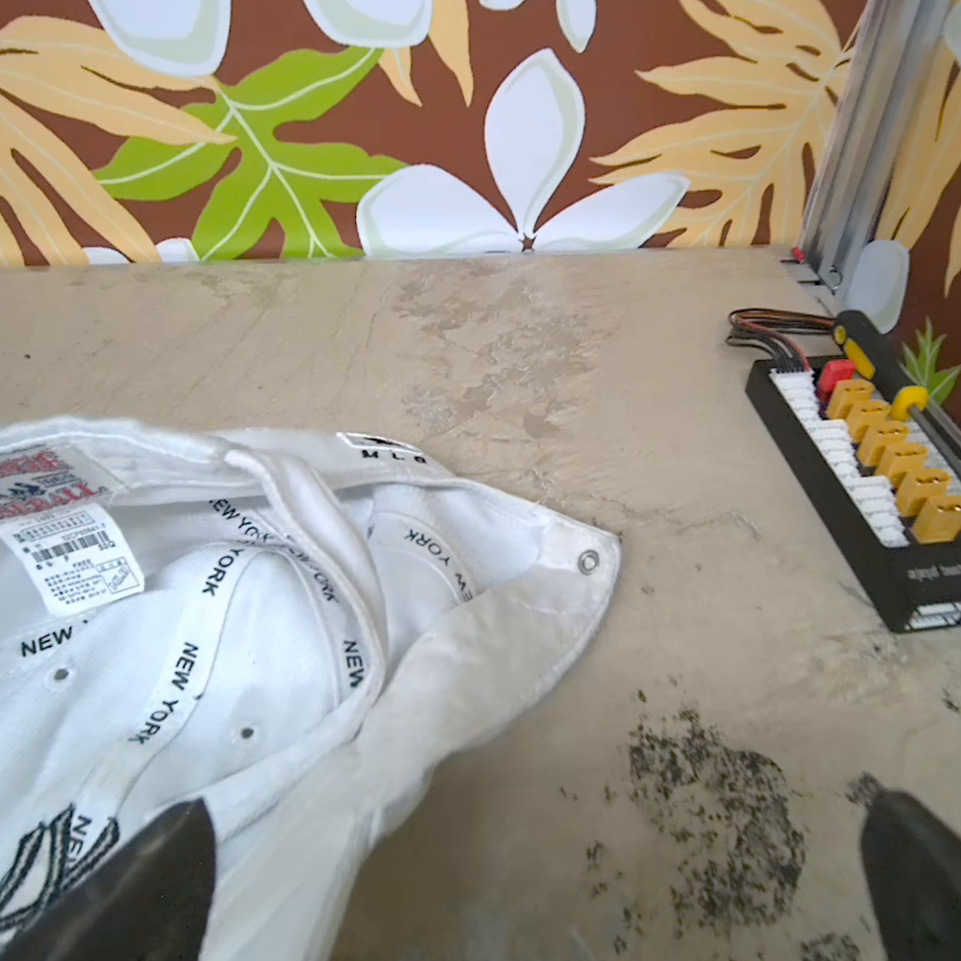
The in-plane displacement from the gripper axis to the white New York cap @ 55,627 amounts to 15 cm to the left and 5 cm down.
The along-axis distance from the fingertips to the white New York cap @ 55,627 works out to 10 cm.
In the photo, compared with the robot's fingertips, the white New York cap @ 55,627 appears higher.
